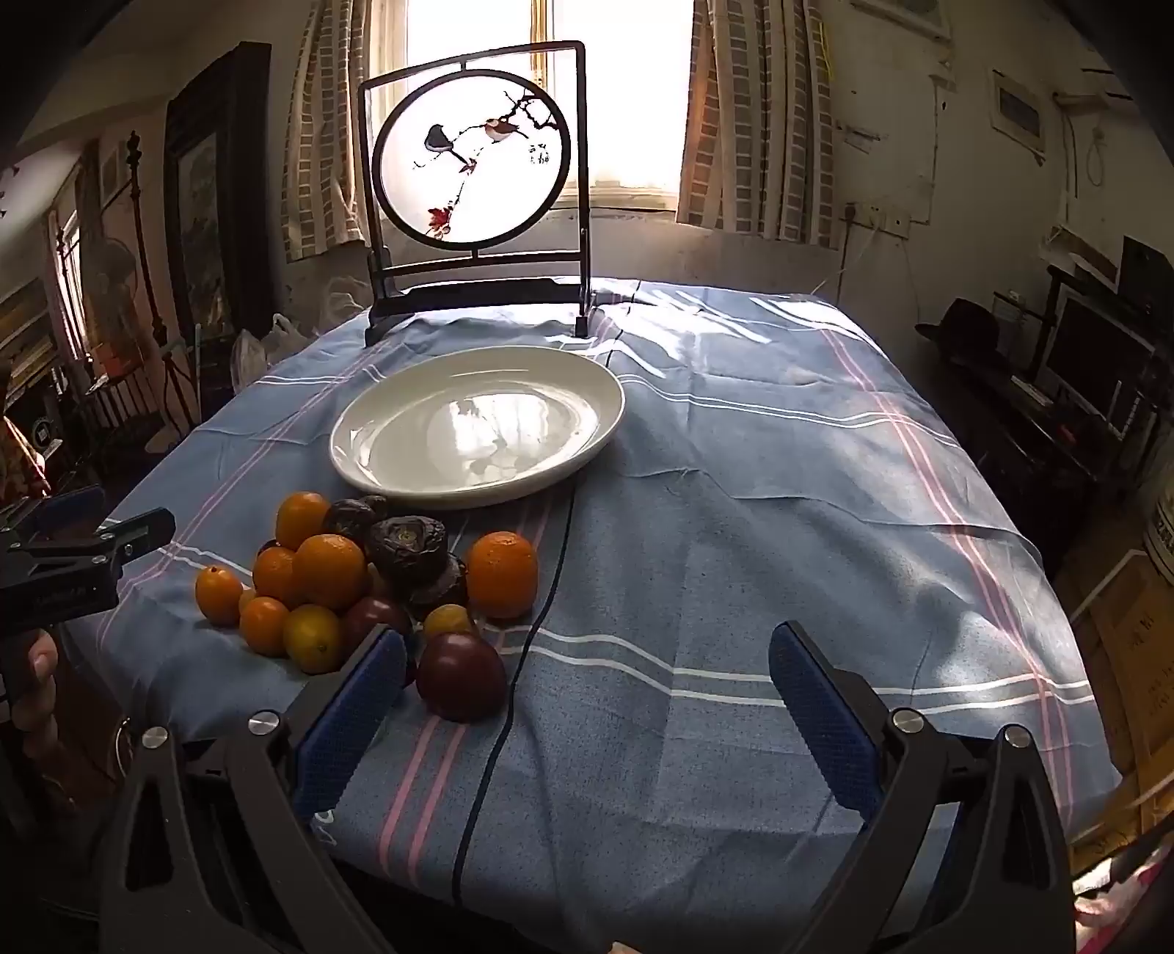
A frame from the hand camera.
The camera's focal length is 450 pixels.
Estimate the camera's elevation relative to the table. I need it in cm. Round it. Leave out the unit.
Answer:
19
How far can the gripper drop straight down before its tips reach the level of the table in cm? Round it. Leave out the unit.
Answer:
8
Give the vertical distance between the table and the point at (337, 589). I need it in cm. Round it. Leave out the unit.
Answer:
3
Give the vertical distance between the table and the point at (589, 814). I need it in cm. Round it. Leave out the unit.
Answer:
0
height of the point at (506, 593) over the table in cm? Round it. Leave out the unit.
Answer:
2
